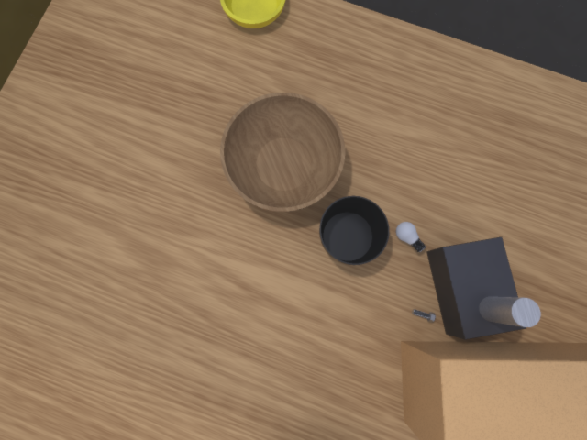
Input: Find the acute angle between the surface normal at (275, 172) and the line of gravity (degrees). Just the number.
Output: 0
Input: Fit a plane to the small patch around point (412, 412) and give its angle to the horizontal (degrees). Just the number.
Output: 90
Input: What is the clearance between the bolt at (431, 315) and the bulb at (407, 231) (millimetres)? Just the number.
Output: 58
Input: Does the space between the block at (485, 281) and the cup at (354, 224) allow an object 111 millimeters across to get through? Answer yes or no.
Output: no
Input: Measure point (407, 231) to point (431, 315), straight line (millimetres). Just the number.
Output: 90
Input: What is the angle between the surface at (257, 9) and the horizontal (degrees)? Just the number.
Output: 0
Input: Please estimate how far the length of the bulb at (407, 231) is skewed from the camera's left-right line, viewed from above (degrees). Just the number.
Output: 50
